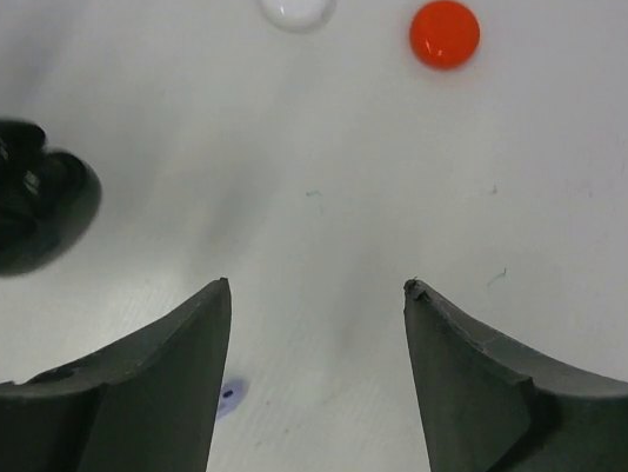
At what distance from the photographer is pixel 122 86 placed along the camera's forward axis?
12.24 inches

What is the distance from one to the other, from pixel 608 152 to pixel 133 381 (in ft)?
1.18

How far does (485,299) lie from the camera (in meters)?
0.30

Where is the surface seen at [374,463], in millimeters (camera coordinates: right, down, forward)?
(38, 142, 284)

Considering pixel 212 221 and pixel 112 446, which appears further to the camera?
pixel 212 221

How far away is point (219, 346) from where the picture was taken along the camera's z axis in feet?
0.44

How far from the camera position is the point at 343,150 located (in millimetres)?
313

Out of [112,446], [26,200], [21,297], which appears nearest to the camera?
[112,446]

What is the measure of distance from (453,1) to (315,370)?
266 millimetres

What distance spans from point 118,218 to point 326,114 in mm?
154

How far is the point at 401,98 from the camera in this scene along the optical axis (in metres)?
0.32

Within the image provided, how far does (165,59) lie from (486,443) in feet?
1.03

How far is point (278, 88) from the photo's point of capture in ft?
1.04

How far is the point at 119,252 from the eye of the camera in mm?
294

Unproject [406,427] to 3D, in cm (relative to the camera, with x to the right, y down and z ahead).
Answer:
(5.9, 12.1, 28.8)

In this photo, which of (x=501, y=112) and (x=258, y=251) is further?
(x=501, y=112)

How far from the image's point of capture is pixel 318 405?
0.943 ft

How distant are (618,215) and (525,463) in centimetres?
31.7

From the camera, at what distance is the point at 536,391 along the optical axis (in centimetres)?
6.1

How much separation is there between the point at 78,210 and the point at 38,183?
1.7 centimetres

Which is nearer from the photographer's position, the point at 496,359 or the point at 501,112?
the point at 496,359

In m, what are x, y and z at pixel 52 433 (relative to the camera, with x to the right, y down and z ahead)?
(-0.030, 0.022, 0.052)

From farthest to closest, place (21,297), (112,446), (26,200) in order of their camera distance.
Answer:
(21,297) → (26,200) → (112,446)
